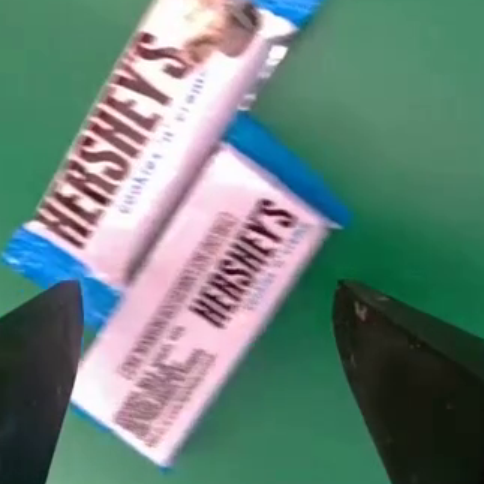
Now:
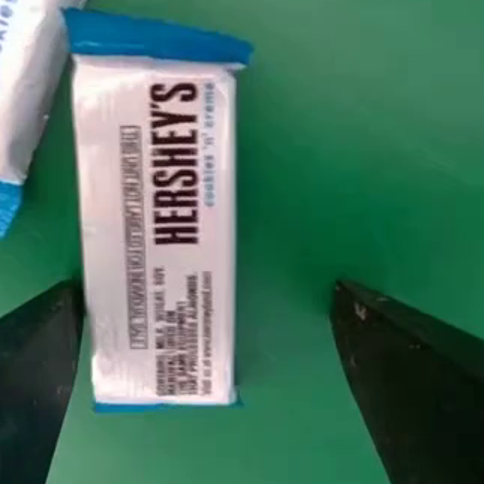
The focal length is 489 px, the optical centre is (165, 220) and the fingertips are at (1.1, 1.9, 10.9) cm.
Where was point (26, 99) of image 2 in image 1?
[149, 229]
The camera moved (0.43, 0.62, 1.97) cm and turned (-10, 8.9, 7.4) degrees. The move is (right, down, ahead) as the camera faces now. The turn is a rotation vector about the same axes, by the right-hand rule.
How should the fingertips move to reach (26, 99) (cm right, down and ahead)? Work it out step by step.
In image 1: (149, 229)
Lens distortion: small
Without the rotation = (149, 229) rotated by (10, -8.9, -7.4) degrees = (67, 150)
Shift in y = 150 - 99 = 51 px
Pixels from centre = 150 - 220 = -70 px
Depth = (focal length · move down - pixels from centre · move ahead) / shift = (489 · 0.62 - (-70) · 1.97) / 51 = (303.18 - (-137.9)) / 51 = 441.08 / 51 = 8.6 cm
Right of the camera = (x - centre x) · depth / focal length = (26 - 165) · 8.6 / 489 = -2.4 cm
Down from the camera = (y - centre y) · depth / focal length = (99 - 220) · 8.6 / 489 = -2.1 cm
From the fingertips = (right, down, depth) - fingertips = (-2.4, -2.1, 8.6) - (1.1, 1.9, 10.9) = (-3.5, -4.0, -2.3) cm
Between the fingers? no
